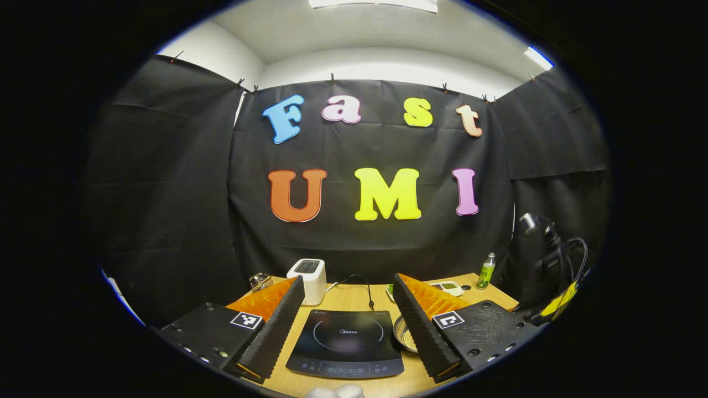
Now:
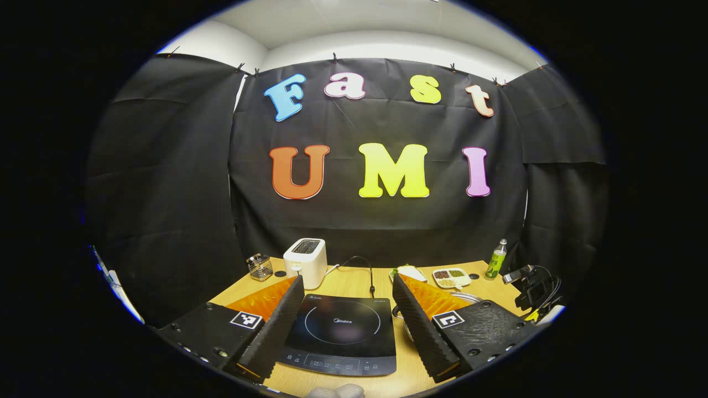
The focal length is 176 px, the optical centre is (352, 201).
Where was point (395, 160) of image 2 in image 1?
[388, 184]
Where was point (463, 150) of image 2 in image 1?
[453, 172]
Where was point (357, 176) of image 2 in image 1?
[352, 200]
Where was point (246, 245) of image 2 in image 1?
[246, 265]
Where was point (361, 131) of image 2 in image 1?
[357, 156]
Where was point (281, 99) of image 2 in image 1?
[279, 120]
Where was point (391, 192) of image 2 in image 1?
[386, 215]
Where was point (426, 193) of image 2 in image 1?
[418, 215]
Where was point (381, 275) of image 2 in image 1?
[378, 291]
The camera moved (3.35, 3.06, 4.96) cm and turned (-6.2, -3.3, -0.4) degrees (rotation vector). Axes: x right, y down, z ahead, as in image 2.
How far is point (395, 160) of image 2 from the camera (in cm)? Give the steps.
Same point in image 1: (388, 184)
Lens distortion: too large to triangulate
Depth ≈ 82.1 cm
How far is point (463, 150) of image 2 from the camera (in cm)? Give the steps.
Same point in image 1: (453, 172)
Lens distortion: too large to triangulate
Depth ≈ 77.2 cm
